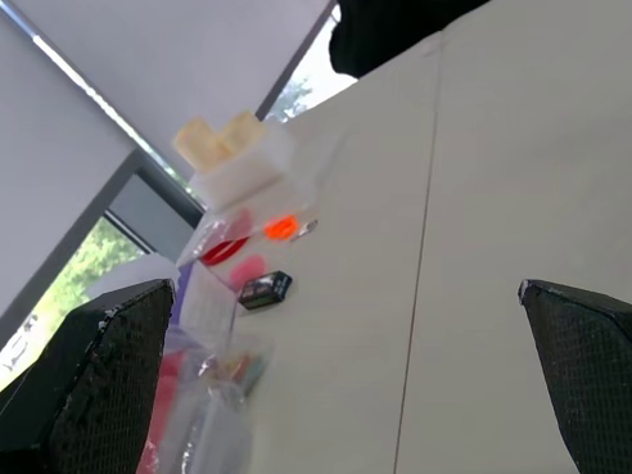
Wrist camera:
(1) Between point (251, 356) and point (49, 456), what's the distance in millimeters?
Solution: 324 millimetres
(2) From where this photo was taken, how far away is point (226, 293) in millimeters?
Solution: 414 millimetres
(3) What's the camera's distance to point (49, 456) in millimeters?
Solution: 54 millimetres
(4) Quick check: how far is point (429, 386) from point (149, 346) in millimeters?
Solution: 207 millimetres
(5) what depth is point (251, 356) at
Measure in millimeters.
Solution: 372 millimetres
